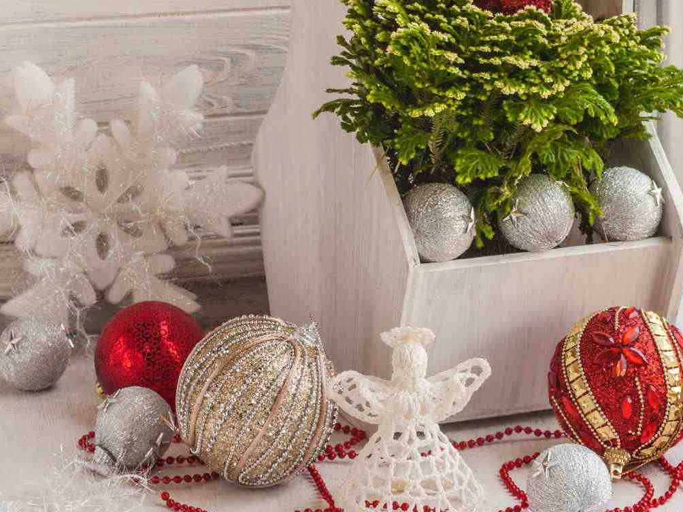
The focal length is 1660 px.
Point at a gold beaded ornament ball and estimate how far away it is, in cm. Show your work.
Location: (257, 400)
Edge pixels: (241, 485), (272, 318)
Apparent size = √((272 − 241)² + (485 − 318)²) = 170 px
Real size ≈ 8.6 cm
Depth = focal length × real size ÷ apparent size = 1660 × 8.6 ÷ 170 = 84.0 cm
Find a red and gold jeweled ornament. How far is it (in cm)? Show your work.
Location: (624, 387)
Edge pixels: (605, 310), (644, 463)
Apparent size = √((644 − 605)² + (463 − 310)²) = 158 px
Real size ≈ 8.1 cm
Depth = focal length × real size ÷ apparent size = 1660 × 8.1 ÷ 158 = 85.1 cm
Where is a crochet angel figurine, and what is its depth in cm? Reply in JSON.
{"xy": [408, 440], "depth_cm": 86.1}
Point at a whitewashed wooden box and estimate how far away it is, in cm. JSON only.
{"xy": [371, 230], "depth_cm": 89.8}
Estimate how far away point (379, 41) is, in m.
0.854
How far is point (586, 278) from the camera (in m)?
0.898
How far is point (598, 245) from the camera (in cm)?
89.0
